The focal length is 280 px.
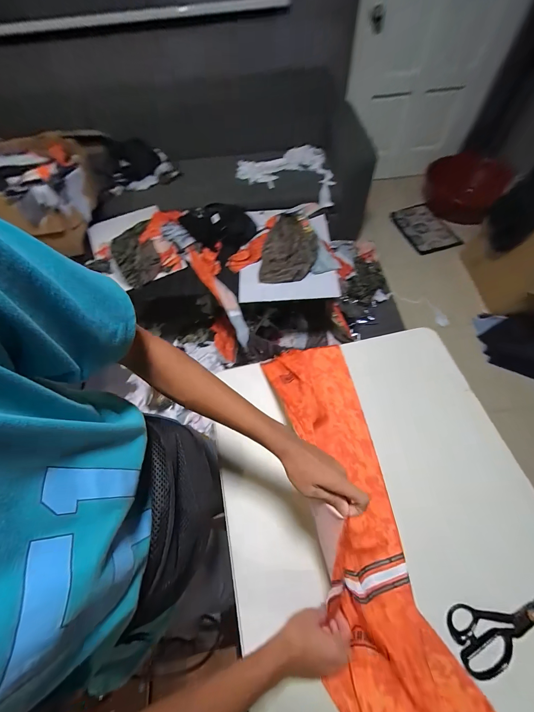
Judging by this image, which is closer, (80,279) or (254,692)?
(80,279)

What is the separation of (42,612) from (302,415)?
0.404 metres

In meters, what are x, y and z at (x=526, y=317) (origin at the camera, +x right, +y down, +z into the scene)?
(1.438, -0.212, 1.543)

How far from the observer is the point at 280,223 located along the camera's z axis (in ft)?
4.256

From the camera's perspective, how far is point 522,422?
159.1 cm

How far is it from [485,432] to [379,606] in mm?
421

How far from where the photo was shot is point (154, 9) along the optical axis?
147.4cm

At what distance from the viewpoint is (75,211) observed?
1267mm

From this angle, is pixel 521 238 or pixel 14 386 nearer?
pixel 14 386

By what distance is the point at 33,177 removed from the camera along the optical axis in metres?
1.230

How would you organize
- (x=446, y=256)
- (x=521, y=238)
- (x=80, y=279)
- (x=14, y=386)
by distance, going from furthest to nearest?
(x=446, y=256) → (x=521, y=238) → (x=80, y=279) → (x=14, y=386)

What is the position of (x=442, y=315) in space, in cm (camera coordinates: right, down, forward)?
(101.7, -23.4, 161.1)

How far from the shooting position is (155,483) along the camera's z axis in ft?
1.059

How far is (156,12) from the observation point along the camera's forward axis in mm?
1495

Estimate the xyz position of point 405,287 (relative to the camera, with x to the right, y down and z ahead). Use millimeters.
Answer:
(892, -444, 1790)

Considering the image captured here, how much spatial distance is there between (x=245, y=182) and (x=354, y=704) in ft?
6.763

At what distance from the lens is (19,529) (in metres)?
0.184

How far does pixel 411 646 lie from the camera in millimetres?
438

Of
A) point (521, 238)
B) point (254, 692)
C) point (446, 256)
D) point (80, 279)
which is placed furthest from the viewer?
point (446, 256)

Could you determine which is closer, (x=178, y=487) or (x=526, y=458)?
(x=178, y=487)

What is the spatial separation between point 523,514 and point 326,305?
1172 mm

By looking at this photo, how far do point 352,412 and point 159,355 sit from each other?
0.442 metres

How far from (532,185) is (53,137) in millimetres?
2437
